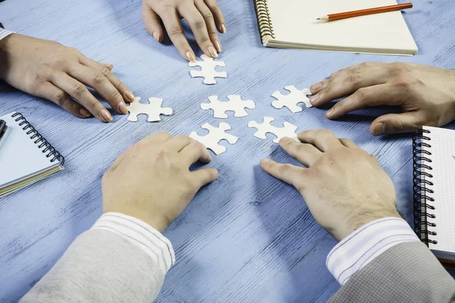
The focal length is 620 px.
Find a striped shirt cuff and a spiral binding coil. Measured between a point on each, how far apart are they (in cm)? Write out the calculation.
Striped shirt cuff: at (367, 246), depth ≈ 69.3 cm
Spiral binding coil: at (423, 187), depth ≈ 77.2 cm
Offset across the image ≈ 10.7 cm
Depth offset = 77.2 - 69.3 = 7.9 cm
Distance = √(offset across the image² + depth offset²) = √(10.7² + 7.9²) = 13.3 cm
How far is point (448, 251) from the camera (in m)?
0.707
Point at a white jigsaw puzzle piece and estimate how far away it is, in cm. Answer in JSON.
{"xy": [228, 106], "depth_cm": 88.2}
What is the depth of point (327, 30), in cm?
99.4
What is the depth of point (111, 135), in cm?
84.6
